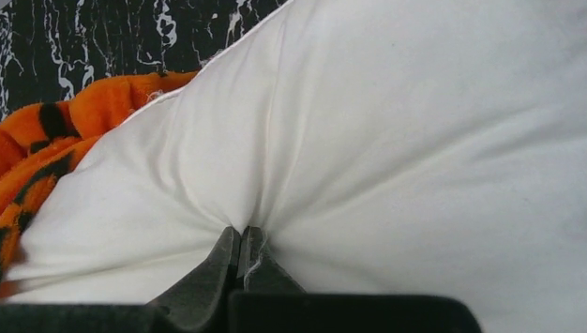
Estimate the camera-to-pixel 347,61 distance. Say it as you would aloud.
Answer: Sixteen centimetres.
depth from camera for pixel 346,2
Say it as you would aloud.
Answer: Seventeen centimetres.
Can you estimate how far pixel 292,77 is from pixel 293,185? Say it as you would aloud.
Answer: Four centimetres.
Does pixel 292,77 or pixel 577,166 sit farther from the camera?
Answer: Pixel 292,77.
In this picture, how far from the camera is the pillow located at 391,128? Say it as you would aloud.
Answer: Sixteen centimetres.
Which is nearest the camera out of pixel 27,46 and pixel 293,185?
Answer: Pixel 293,185.
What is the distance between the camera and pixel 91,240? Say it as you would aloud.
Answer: Seventeen centimetres.
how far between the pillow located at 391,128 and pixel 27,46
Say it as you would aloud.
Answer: Fifty-nine centimetres.
